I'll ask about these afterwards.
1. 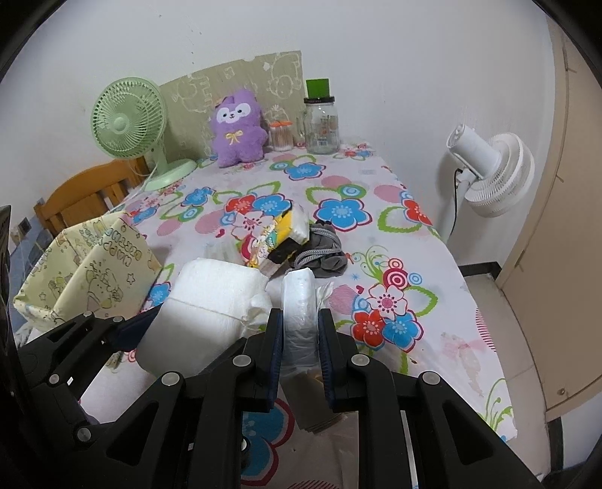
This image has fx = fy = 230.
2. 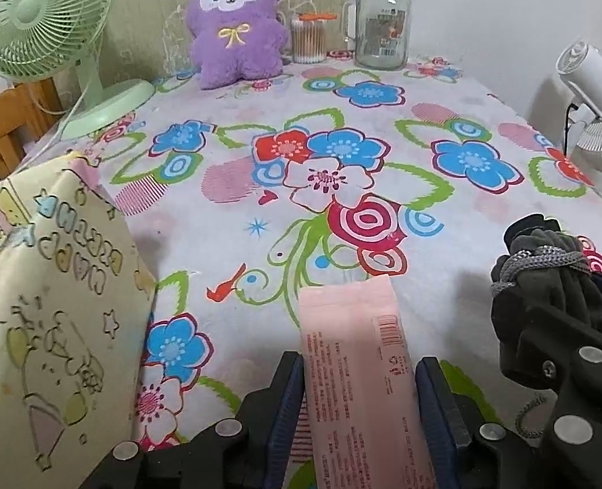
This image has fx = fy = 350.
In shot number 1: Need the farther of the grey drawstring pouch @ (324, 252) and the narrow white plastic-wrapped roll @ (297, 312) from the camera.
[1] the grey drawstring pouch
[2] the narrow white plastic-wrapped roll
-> [1]
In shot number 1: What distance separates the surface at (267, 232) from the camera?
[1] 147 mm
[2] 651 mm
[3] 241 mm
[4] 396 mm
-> [3]
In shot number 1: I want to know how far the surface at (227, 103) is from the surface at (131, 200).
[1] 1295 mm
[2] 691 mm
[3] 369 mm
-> [3]
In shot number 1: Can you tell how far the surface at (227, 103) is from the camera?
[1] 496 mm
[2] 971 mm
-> [1]
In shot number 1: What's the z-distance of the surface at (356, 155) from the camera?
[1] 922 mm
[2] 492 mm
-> [2]
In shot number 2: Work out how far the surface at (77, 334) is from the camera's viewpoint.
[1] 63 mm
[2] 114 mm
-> [2]
